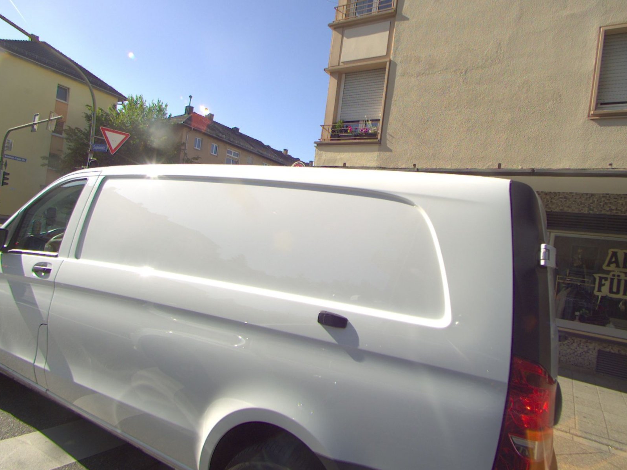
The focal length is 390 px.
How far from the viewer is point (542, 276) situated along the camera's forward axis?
1.21m

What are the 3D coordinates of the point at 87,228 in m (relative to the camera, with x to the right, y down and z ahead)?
(-1.48, -0.03, 2.59)

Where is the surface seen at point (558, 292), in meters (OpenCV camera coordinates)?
(0.79, 0.18, 1.22)

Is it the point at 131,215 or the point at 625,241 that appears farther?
the point at 625,241

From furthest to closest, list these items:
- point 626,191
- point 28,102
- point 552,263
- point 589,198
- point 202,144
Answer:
point 202,144 → point 28,102 → point 589,198 → point 626,191 → point 552,263

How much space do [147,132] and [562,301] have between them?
3778 centimetres

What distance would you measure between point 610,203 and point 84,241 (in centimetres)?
720

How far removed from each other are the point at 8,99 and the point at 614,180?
38.0 metres

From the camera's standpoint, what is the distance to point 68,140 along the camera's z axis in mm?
30220

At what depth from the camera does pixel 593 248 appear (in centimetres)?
1039

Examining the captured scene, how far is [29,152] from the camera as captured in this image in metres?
31.6

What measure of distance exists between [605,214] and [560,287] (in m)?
6.26

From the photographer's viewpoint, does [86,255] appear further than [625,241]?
No

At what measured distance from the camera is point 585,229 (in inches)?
246

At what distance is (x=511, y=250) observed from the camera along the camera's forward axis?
1144 millimetres

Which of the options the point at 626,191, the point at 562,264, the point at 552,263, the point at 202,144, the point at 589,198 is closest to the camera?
the point at 552,263

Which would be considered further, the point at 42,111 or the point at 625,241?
the point at 42,111

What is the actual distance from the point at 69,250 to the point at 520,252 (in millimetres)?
2694

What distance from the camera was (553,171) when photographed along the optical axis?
5517mm

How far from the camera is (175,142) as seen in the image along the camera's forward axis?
4368 centimetres

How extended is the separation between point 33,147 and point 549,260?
3883cm

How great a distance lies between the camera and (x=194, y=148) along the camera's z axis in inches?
1756

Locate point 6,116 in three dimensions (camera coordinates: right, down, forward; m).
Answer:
(-23.07, -8.51, 30.25)
